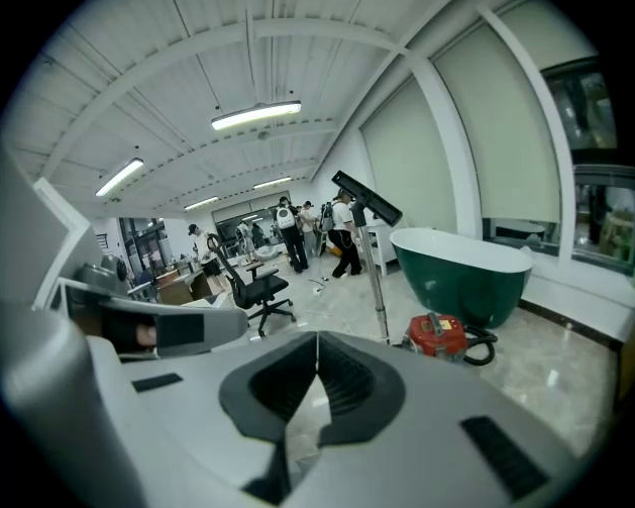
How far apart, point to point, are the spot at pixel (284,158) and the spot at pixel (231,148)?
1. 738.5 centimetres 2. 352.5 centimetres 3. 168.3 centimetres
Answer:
3. 168.3 centimetres
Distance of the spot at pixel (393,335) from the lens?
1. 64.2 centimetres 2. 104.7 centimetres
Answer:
2. 104.7 centimetres
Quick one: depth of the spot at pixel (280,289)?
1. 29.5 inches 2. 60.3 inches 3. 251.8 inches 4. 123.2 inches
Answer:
2. 60.3 inches
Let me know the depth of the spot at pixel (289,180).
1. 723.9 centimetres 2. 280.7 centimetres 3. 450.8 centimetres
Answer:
3. 450.8 centimetres
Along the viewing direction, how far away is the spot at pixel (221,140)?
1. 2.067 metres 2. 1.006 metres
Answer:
1. 2.067 metres
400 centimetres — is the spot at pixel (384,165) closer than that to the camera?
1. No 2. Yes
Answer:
2. Yes
